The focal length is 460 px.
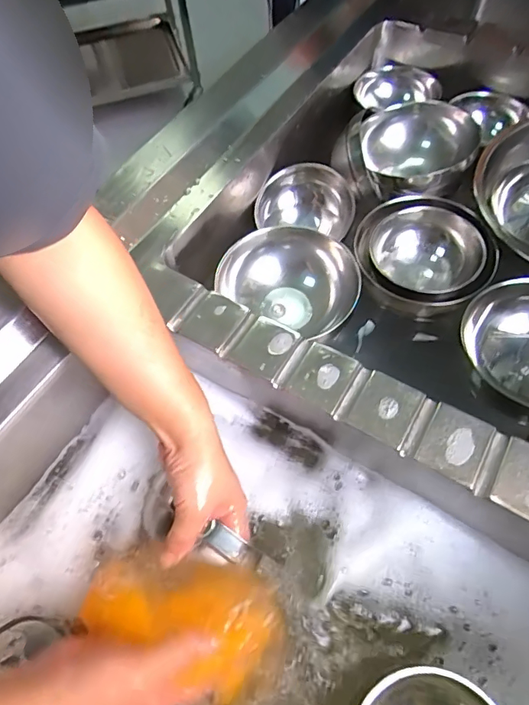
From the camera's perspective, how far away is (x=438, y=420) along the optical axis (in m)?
0.344

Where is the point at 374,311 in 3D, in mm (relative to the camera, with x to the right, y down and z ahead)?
(125, -46, 523)

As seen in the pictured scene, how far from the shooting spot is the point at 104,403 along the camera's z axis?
0.472 m

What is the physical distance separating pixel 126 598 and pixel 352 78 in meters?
0.722

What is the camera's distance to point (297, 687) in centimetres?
35.5

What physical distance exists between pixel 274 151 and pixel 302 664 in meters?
0.530

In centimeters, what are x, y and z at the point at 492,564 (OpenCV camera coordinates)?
(19.2, 17.8, 38.8)

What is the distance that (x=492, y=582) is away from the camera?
383mm

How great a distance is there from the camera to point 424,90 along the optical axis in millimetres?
645

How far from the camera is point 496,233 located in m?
0.490

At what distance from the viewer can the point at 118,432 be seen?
46.1 centimetres

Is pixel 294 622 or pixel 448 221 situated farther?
pixel 448 221

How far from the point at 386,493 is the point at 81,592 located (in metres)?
0.281

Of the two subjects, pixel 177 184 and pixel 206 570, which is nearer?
pixel 206 570

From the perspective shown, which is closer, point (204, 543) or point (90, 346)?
point (90, 346)

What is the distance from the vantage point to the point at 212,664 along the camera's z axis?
32.6cm

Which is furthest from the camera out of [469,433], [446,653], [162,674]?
[446,653]

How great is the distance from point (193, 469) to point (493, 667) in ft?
0.923

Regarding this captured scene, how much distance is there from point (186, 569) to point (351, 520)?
146mm

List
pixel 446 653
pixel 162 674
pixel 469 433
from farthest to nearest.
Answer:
pixel 446 653 > pixel 469 433 > pixel 162 674

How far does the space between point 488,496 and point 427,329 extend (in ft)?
0.745

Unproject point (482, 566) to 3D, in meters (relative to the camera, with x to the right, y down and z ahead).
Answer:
(0.184, 0.181, 0.388)

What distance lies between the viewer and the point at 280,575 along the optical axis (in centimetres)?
38.5
